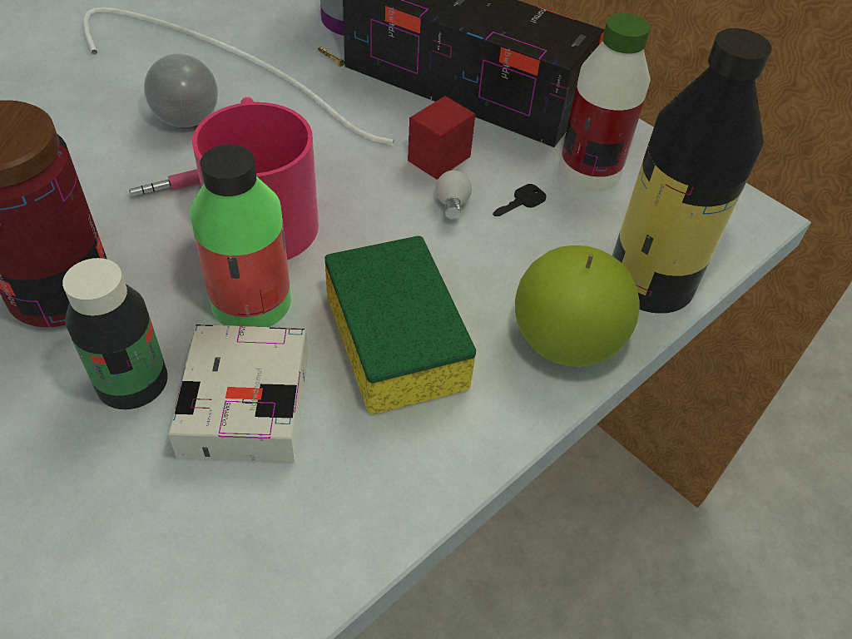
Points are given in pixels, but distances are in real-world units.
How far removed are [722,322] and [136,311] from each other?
898 mm

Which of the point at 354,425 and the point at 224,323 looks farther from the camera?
the point at 224,323

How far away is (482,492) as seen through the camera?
0.47 m

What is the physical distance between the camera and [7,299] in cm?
51.0

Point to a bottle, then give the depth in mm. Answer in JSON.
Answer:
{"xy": [606, 106], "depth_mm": 583}

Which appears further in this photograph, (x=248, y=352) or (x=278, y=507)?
(x=248, y=352)

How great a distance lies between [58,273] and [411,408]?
0.750ft

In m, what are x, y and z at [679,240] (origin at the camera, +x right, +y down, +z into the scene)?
(0.159, -0.049, 0.512)

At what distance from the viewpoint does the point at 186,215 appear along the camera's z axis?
60.3 cm

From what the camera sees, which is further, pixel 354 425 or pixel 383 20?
pixel 383 20

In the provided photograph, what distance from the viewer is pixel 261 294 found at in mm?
514

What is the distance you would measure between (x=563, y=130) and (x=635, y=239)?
0.18m

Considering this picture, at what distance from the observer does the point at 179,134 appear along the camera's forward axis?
26.06 inches

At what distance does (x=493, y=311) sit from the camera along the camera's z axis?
1.833ft

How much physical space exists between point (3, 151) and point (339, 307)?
0.673 ft

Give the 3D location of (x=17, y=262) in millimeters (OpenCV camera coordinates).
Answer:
(-238, -33, 477)

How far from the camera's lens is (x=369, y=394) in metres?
0.48

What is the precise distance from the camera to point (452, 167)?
64.9cm
